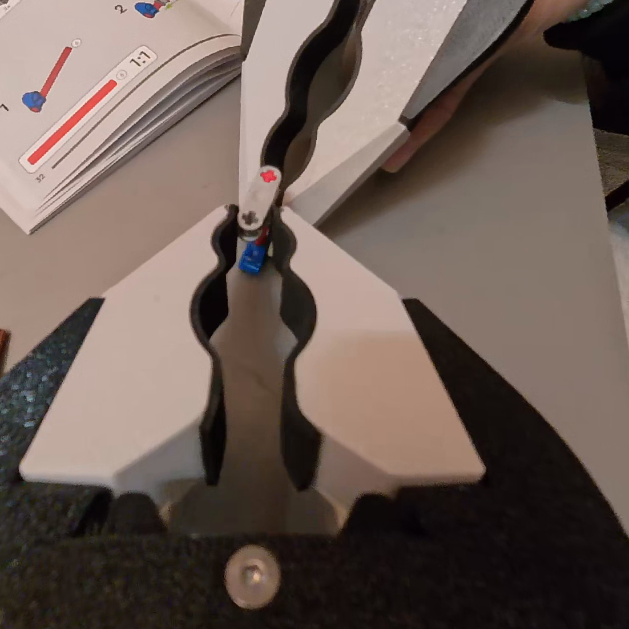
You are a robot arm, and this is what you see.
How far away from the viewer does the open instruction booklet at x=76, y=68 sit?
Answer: 17.0 cm.
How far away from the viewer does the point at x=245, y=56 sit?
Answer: 15.0 cm.
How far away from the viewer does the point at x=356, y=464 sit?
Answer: 7.0 cm.
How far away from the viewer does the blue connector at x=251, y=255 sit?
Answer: 16.8 cm.
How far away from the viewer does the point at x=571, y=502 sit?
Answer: 6.9 cm.
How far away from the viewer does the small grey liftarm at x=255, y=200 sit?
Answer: 13.9 cm.
